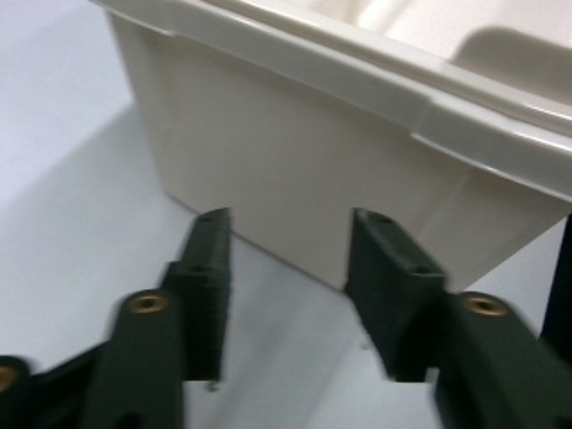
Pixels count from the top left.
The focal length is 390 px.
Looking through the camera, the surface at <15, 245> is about 7.8 in away.
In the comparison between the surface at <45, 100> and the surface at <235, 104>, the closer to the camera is the surface at <235, 104>.
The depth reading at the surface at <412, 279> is 2.9 in.
